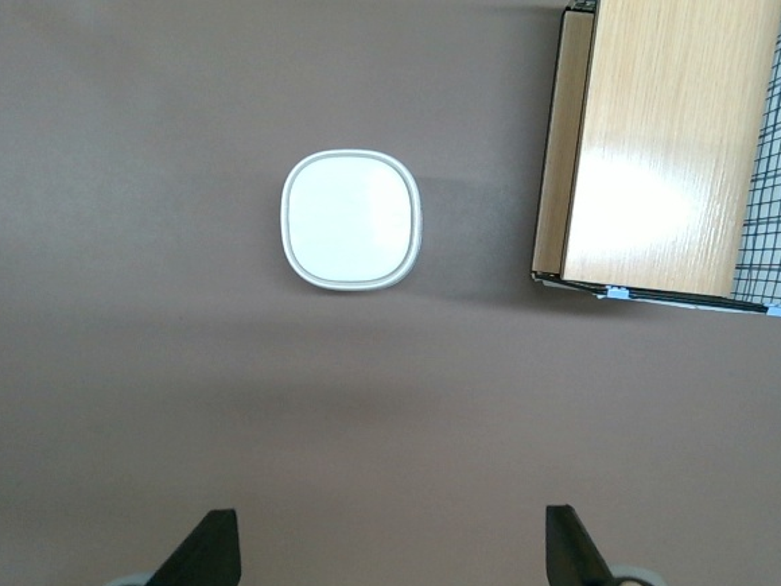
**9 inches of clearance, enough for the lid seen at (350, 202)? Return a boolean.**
True

